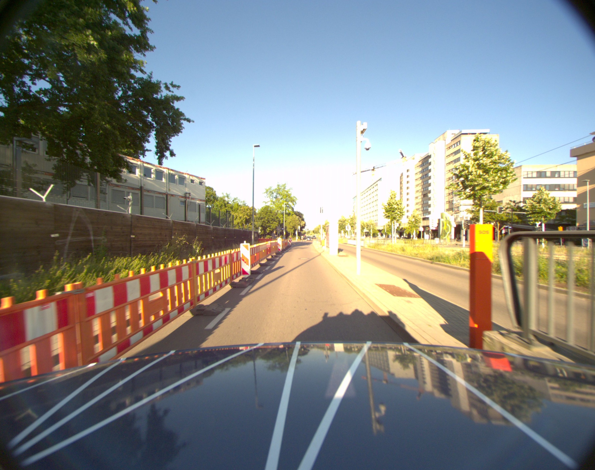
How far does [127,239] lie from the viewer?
7.69 m

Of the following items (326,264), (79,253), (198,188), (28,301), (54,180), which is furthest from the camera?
(198,188)

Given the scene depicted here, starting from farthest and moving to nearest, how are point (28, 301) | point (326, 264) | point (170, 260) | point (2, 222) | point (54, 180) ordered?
point (54, 180)
point (326, 264)
point (170, 260)
point (2, 222)
point (28, 301)

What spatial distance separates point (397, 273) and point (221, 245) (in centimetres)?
1328

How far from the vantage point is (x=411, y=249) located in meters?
15.9

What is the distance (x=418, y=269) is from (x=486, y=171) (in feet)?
17.7

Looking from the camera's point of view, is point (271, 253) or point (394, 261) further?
point (271, 253)

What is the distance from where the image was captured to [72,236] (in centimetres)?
587

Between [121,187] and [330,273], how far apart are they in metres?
20.9

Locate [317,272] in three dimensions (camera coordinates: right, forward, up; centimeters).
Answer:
(83, 908, -152)

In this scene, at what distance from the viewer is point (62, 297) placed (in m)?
4.49

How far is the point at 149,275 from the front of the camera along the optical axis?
725cm

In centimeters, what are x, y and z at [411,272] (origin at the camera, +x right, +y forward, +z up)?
(482, 895, -149)

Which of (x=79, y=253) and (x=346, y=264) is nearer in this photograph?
(x=79, y=253)

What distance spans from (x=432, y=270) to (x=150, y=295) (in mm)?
10216

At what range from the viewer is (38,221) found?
200 inches

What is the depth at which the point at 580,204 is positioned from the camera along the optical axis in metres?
32.0

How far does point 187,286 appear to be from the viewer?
4048mm

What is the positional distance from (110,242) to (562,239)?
192ft

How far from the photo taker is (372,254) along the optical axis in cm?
1593

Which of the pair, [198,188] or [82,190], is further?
[198,188]

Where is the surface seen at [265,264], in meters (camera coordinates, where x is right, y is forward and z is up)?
(-1.91, 12.03, -1.54)

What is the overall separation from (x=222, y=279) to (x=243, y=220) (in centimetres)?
3981
